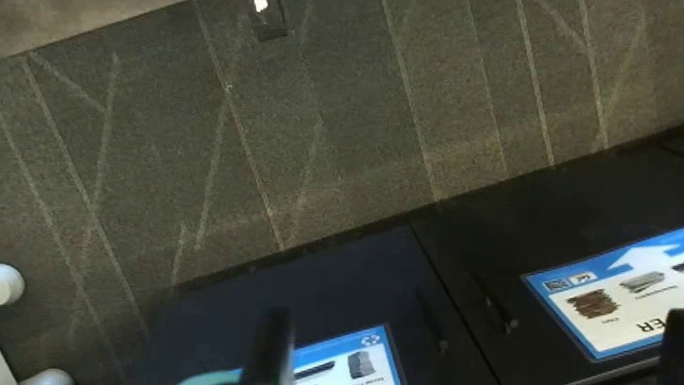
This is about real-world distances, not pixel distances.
How far off is pixel (30, 288) from pixel (296, 232)? Answer: Straight line: 0.51 metres.
How far off is pixel (99, 256) from pixel (495, 36)? Answer: Straight line: 0.82 metres.
How far off is pixel (139, 104) from pixel (345, 8)? Answer: Straight line: 0.39 metres.
Checking: how far is pixel (435, 153) from my camera right now? Answer: Its depth is about 1.27 metres.
Give the depth of pixel (139, 104) relative to the camera. Answer: Pixel (139, 104) sits about 1.21 metres away.
For this image, is pixel (99, 256) less than 2 metres away from the camera? Answer yes or no. Answer: Yes.
